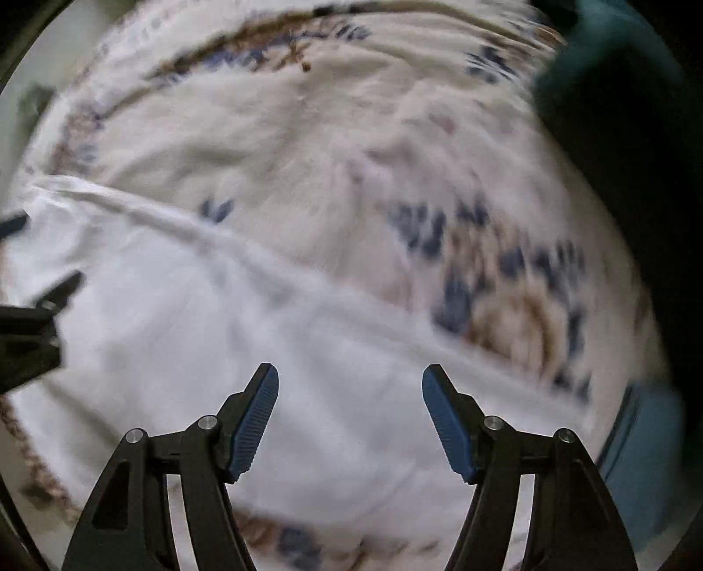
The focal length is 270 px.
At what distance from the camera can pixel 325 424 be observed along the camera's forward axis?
196 mm

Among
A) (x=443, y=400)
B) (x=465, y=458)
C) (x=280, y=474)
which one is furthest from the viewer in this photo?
(x=280, y=474)

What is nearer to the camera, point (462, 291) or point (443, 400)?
point (443, 400)

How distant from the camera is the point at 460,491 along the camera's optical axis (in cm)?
19.8

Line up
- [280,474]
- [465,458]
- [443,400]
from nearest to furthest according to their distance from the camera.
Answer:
[465,458], [443,400], [280,474]

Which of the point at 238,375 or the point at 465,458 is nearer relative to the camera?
the point at 465,458

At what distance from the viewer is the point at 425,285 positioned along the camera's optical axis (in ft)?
0.675

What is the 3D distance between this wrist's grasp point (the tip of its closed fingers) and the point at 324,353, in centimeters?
7.4

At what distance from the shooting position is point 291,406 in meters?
0.195

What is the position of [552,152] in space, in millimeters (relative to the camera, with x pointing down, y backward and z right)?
(-171, -219, 236)

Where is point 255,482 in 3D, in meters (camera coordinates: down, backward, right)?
(0.164, -0.188, -0.086)

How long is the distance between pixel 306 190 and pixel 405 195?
0.080m

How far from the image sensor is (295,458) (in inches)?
7.59

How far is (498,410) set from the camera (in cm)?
20.2

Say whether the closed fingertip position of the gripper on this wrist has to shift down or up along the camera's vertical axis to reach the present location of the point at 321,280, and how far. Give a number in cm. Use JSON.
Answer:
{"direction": "up", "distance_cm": 4.9}

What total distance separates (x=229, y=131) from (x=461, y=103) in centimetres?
24.1

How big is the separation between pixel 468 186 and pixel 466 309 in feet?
0.354

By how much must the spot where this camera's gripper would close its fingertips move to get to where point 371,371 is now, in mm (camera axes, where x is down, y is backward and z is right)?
(20, -71, 14)

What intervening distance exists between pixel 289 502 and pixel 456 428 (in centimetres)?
20.5

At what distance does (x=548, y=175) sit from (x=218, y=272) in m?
0.339

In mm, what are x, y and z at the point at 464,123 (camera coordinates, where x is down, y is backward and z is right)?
(-177, -216, 114)

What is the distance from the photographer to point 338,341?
0.200 m

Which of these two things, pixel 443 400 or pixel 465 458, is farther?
pixel 443 400

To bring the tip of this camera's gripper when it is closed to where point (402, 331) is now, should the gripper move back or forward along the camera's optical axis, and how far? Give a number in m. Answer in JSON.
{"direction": "forward", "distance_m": 0.074}

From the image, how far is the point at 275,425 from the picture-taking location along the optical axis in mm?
194

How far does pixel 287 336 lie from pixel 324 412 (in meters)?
0.066

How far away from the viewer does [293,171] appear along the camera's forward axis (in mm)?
203
